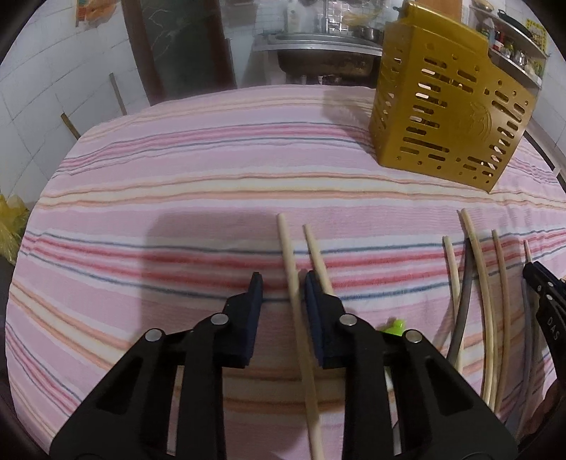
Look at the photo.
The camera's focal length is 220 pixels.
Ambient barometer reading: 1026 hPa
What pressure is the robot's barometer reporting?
The barometer is reporting 1026 hPa.
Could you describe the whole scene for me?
A table covered with a striped cloth has several thin sticks lying on it, mostly toward the right side. A golden-yellow woven basket stands at the back right, and dark gripper fingers reach in from the bottom. Behind the table there are pale tiles and some metallic items.
Say the depth of the pale chopstick at (x=287, y=255). (in metres)
0.13m
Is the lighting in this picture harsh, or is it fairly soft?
The lighting is fairly soft, with only gentle, blurry shadows on the cloth.
which one is more distant the point at (x=232, y=304) or the point at (x=161, y=376)
the point at (x=232, y=304)
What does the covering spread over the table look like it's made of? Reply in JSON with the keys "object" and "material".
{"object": "table covering", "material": "woven fabric"}
